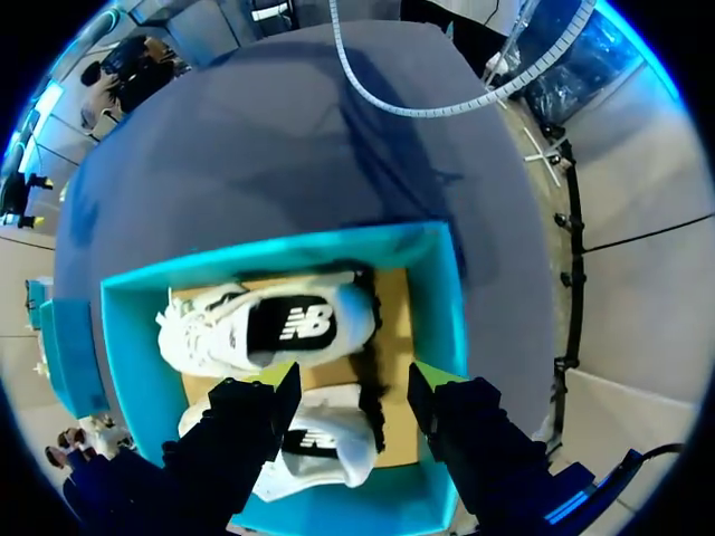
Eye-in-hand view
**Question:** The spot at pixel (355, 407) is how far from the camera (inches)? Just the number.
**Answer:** 9.0

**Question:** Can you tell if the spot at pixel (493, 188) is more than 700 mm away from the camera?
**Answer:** no

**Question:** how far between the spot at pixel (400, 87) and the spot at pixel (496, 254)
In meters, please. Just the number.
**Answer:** 0.320

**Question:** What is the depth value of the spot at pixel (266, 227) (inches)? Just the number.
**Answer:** 11.7

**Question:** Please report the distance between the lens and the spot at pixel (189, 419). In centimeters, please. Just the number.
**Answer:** 21.5

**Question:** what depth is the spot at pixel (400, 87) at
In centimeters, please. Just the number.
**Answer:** 31.3

